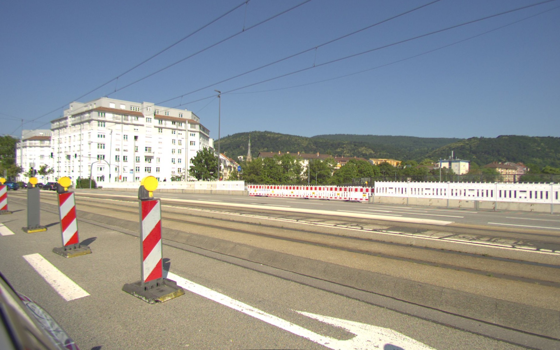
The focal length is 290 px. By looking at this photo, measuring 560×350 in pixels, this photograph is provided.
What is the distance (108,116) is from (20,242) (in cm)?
8231

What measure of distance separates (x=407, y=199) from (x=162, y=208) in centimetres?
1402

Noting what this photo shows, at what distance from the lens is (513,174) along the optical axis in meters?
21.1

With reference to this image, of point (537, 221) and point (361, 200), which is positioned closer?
point (537, 221)

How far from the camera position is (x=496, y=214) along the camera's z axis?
1302 cm

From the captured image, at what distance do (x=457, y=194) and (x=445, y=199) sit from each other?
681 millimetres

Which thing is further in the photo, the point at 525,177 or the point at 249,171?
the point at 249,171

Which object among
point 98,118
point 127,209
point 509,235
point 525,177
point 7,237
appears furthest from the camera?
point 98,118

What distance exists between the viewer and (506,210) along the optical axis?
14.7 meters

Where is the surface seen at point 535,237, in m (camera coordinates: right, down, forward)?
(5.65, 1.33, 6.32)

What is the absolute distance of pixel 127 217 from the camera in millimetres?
9695

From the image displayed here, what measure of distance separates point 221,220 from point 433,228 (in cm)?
594

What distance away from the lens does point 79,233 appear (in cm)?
775

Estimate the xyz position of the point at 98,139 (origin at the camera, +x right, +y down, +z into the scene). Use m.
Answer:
(-46.35, -8.76, 76.13)

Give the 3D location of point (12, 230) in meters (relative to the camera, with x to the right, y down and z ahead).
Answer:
(-7.50, 1.56, 8.30)

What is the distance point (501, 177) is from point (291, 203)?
52.4ft

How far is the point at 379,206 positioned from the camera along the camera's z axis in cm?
1708

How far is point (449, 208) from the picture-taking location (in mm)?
16324

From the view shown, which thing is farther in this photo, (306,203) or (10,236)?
(306,203)

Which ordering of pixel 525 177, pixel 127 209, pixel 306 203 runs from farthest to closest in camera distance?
pixel 525 177, pixel 306 203, pixel 127 209

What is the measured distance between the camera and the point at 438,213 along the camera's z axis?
13.3m

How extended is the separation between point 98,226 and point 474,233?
10.1 metres

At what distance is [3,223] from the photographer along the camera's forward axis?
31.8 feet
